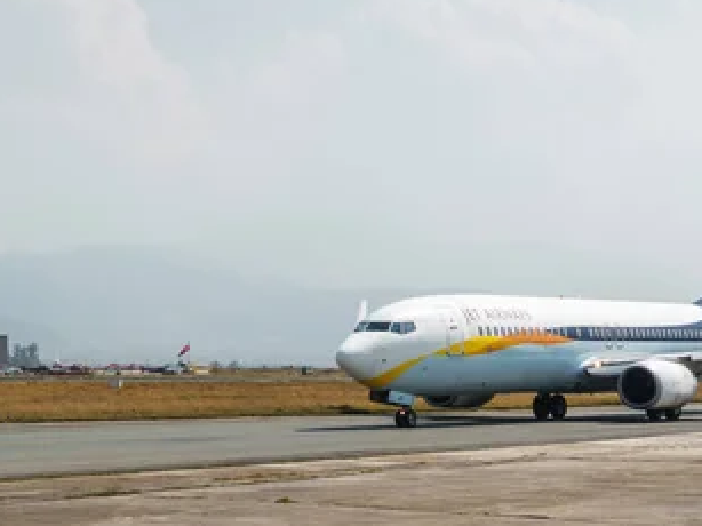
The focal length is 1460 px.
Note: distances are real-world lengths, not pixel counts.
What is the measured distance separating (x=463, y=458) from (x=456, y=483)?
527 cm

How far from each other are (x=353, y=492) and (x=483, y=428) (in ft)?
64.2

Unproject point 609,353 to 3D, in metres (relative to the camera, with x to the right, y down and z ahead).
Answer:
(8.70, 3.05, 49.49)

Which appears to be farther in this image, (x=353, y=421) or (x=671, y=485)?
(x=353, y=421)

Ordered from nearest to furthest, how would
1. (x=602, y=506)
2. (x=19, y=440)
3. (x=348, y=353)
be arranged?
(x=602, y=506), (x=19, y=440), (x=348, y=353)

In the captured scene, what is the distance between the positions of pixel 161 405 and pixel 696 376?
1991 centimetres

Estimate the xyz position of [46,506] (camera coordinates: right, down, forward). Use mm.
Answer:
(-3706, 2969, 17761)

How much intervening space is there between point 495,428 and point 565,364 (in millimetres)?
9124

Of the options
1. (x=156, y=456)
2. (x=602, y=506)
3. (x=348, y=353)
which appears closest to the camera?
(x=602, y=506)

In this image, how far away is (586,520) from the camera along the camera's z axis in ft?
53.4

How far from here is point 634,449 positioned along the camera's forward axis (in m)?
29.0

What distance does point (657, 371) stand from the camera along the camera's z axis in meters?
44.9

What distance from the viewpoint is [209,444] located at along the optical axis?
3070 centimetres

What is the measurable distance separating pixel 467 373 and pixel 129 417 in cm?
1105

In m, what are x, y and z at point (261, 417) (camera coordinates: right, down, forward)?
(-2.87, 4.97, 47.06)

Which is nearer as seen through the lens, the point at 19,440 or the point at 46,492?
the point at 46,492

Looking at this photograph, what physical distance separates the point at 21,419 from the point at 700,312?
26225mm

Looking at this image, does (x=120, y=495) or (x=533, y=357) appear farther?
(x=533, y=357)

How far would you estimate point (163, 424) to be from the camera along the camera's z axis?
137 feet

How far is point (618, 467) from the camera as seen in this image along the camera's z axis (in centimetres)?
2398

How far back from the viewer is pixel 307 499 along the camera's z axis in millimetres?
18662

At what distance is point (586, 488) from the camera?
2019 cm

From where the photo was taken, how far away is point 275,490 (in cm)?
1998
